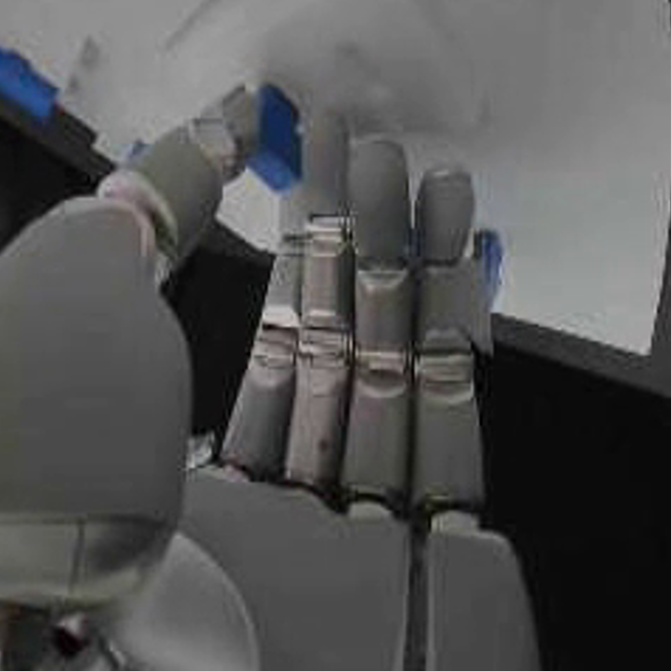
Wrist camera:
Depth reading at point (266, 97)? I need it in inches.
4.6
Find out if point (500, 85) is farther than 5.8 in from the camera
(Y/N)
N
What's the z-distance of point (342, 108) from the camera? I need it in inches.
4.7
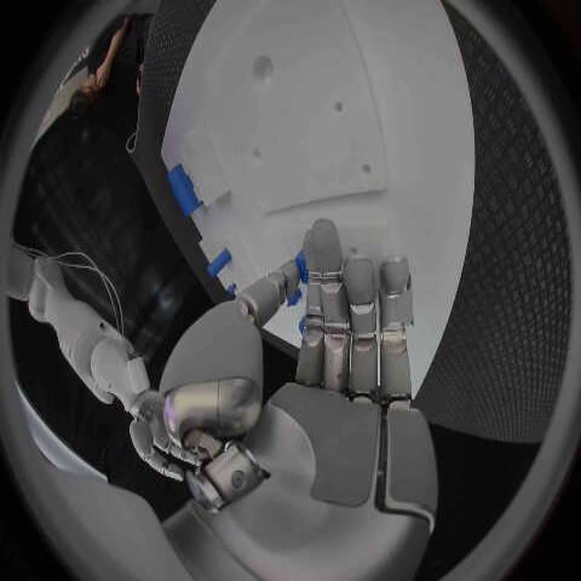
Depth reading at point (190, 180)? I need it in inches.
7.0
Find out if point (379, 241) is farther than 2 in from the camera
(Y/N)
Y
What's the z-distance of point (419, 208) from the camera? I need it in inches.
2.9
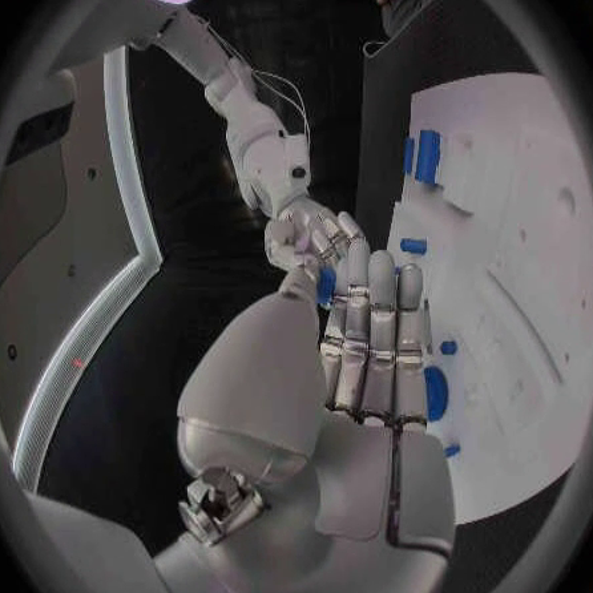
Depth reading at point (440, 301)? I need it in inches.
7.4
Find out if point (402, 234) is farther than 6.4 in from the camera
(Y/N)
Y
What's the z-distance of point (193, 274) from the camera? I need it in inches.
50.6
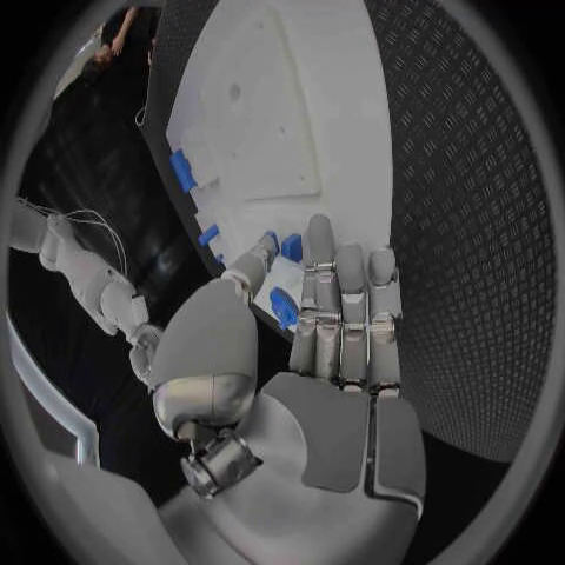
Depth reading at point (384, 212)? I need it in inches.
3.5
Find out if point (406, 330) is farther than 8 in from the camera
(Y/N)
N
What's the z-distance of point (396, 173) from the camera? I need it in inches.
2.8
